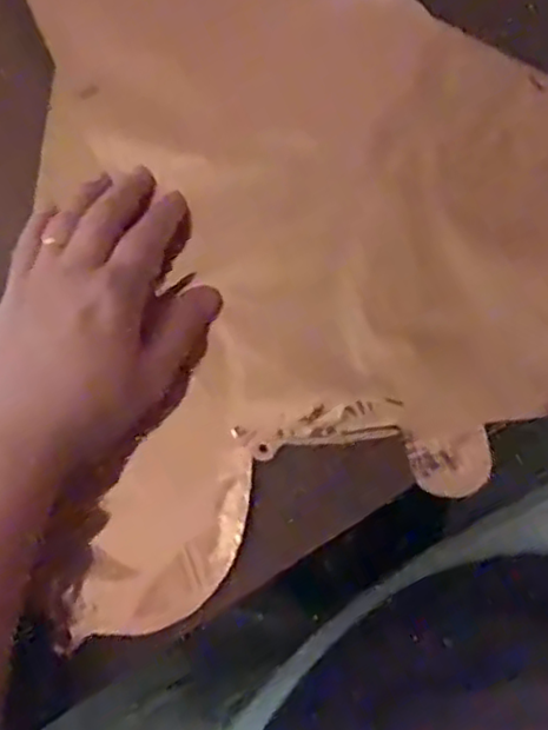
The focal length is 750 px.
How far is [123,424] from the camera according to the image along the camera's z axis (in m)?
0.354

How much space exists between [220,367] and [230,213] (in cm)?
8.7

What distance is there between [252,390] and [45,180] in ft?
0.538

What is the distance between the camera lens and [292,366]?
0.379 metres

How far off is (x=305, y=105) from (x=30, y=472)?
0.801ft

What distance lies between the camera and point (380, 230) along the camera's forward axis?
40.0 cm

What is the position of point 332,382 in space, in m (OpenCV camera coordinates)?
(0.029, 0.008, 0.374)

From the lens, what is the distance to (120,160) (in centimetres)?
41.1

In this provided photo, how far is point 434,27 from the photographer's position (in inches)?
16.63

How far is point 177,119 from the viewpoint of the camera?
417 mm

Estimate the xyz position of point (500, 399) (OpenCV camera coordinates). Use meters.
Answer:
(0.110, 0.016, 0.366)

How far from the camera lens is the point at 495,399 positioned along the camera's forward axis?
0.366 m

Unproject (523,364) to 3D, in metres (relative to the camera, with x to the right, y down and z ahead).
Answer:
(0.124, -0.001, 0.370)

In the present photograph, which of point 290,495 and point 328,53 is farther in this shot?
point 328,53

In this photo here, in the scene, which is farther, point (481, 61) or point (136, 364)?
point (481, 61)

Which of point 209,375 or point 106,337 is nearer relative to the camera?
point 106,337

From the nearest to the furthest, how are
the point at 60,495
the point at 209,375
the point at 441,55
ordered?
the point at 60,495, the point at 209,375, the point at 441,55

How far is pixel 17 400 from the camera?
0.330m

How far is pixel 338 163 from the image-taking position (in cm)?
40.8

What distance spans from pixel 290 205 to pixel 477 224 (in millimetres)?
102

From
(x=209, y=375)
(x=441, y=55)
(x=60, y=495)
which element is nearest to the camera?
(x=60, y=495)

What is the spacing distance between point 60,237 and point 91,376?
0.250ft

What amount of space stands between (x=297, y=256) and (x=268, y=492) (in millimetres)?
123
